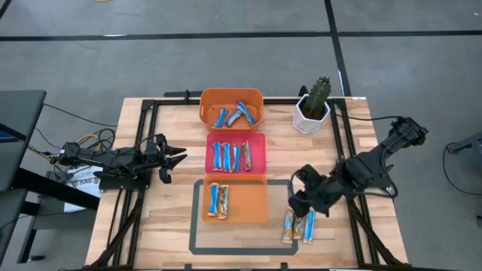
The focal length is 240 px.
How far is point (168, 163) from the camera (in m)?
0.84
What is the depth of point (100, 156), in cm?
86.5
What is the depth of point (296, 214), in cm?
65.9
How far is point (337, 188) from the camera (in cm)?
57.3
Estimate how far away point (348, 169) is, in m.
0.59
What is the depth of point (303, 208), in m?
0.65
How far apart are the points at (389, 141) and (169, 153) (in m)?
0.71
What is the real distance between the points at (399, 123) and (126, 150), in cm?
83.2
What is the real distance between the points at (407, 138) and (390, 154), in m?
0.07
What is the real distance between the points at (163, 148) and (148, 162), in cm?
8.0
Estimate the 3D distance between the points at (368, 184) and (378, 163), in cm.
5.9
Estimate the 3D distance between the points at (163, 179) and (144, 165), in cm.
9.2
